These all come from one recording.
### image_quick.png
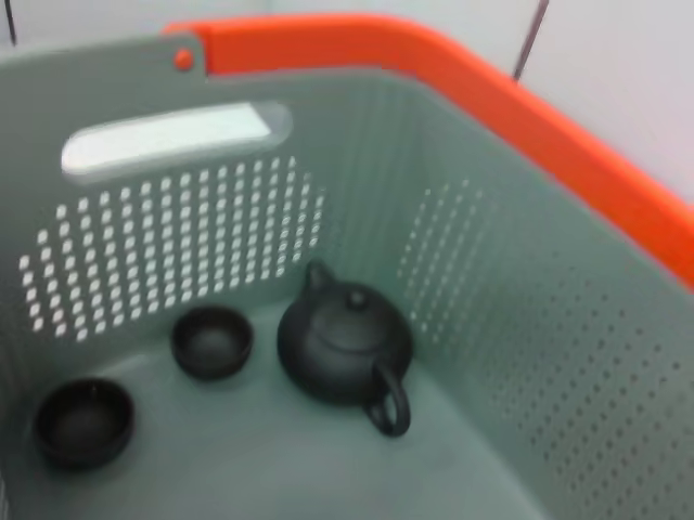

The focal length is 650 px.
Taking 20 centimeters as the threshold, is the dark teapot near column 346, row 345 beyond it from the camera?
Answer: Yes
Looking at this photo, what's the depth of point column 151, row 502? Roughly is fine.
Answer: Approximately 33 centimeters
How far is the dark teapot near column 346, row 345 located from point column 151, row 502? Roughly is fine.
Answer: Approximately 13 centimeters
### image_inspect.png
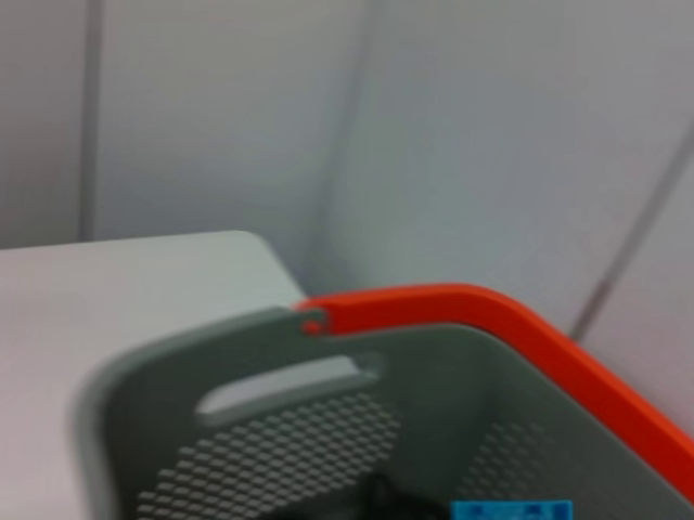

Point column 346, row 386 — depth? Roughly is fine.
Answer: Approximately 39 centimeters
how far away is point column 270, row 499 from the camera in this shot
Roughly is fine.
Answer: Approximately 41 centimeters
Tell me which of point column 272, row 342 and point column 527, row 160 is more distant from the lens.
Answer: Point column 527, row 160
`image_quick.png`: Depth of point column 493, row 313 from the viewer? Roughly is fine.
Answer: Approximately 35 centimeters
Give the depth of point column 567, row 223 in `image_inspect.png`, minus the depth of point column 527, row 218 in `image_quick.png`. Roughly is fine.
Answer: 12 centimeters
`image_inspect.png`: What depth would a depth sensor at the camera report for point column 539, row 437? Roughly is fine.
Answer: Approximately 38 centimeters
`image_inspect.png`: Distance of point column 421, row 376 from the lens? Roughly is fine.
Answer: Approximately 41 centimeters
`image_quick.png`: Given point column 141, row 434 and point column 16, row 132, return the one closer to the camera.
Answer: Point column 16, row 132
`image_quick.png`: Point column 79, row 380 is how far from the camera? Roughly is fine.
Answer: Approximately 36 centimeters
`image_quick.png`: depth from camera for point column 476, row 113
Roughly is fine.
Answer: Approximately 32 centimeters
